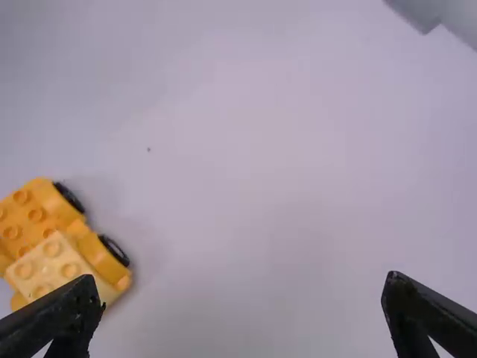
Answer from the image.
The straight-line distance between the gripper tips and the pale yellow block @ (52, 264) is 4.6 inches.
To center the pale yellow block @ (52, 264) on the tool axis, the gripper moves 4.0 inches left and 1.3 inches down.
